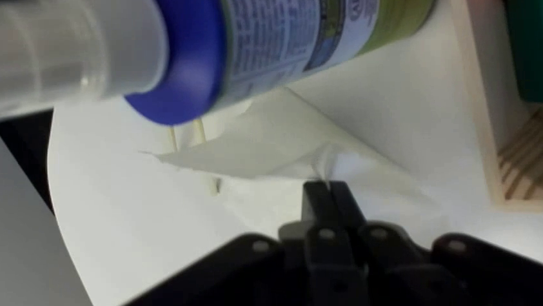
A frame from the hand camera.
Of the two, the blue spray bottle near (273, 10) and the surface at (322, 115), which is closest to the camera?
blue spray bottle near (273, 10)
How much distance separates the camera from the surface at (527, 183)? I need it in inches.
6.2
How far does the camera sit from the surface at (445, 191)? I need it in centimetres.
23.9
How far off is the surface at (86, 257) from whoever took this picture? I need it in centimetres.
54.0
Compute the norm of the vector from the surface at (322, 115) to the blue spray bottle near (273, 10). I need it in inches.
5.9
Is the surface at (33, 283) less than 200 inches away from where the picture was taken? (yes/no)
yes
